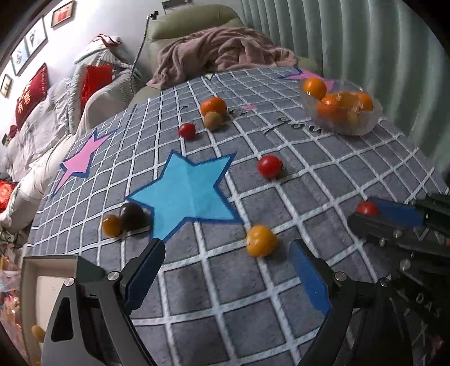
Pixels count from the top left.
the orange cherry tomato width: 2.2 centimeters
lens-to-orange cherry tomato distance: 10.9 centimeters
